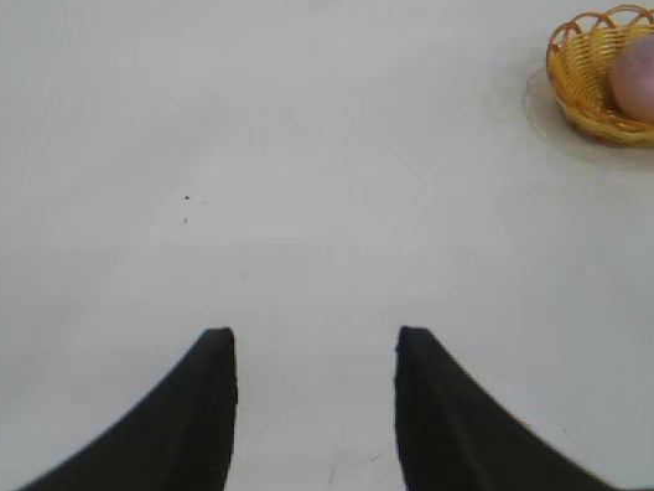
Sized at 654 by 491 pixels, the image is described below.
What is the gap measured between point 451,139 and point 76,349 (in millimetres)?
278

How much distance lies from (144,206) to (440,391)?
1.133 feet

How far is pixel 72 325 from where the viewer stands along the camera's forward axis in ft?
1.19

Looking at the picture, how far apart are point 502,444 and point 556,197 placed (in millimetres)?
366

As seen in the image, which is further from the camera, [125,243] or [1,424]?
[125,243]

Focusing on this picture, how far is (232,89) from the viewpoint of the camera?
0.47m

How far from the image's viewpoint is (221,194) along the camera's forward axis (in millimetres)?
417

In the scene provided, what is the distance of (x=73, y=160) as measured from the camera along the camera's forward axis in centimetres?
43.0

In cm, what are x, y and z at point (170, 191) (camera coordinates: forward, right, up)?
(41.8, -10.3, 3.5)

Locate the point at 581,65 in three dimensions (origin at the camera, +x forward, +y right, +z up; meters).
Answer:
(0.457, 0.180, 0.128)

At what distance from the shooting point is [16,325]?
362mm

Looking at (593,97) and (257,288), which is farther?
(593,97)

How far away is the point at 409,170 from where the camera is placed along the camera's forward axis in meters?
0.43

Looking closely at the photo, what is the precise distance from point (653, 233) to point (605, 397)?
0.12 meters

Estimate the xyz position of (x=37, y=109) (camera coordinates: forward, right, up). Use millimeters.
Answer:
(457, -208, 98)

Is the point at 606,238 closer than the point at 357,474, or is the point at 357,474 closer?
the point at 357,474

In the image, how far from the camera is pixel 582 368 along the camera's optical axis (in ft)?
1.16

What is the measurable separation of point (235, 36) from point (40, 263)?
23.7cm

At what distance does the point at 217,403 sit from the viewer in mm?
102

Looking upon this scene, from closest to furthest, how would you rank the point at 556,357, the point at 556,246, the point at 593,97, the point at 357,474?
the point at 357,474 < the point at 556,357 < the point at 556,246 < the point at 593,97

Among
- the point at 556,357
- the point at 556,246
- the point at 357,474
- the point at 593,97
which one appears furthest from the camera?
the point at 593,97

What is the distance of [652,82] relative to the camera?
41.6cm

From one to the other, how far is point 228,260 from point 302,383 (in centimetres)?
9.1
